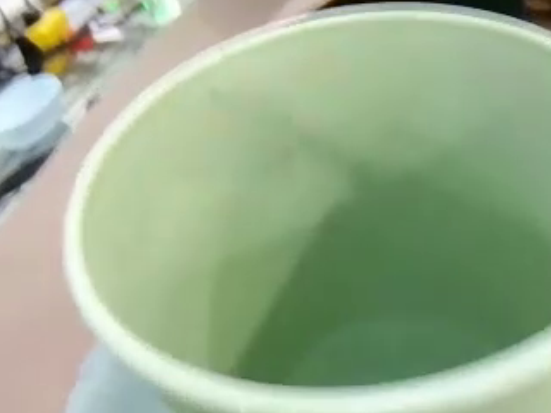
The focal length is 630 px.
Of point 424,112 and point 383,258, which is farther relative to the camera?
point 383,258

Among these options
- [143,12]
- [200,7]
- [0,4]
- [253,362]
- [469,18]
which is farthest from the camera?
[0,4]

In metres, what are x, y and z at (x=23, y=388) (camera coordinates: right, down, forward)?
(-0.127, 0.084, 0.283)

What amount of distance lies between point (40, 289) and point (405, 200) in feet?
0.864

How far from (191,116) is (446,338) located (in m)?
0.079

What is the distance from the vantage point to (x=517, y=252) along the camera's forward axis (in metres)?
0.115

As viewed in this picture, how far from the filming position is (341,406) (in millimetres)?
58

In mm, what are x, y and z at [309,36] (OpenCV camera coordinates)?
(5, -30, 108)

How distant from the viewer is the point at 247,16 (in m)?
0.530

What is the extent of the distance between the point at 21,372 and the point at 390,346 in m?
0.219

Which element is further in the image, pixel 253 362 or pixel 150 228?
pixel 253 362

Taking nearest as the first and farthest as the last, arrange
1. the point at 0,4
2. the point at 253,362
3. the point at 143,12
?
the point at 253,362 → the point at 143,12 → the point at 0,4

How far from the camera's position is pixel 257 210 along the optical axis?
12.1 cm

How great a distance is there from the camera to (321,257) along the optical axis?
13.2cm

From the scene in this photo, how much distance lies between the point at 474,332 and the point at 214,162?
7.1cm

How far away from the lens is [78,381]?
0.276 metres

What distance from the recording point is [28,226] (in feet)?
1.236

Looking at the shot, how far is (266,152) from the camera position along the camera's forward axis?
0.382ft

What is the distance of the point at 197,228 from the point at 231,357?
3.1 cm

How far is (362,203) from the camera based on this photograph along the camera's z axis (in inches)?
4.99

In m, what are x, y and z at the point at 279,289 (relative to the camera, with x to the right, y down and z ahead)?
(0.001, 0.018, 0.132)

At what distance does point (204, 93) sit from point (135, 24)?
0.847m

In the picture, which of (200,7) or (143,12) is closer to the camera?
(200,7)
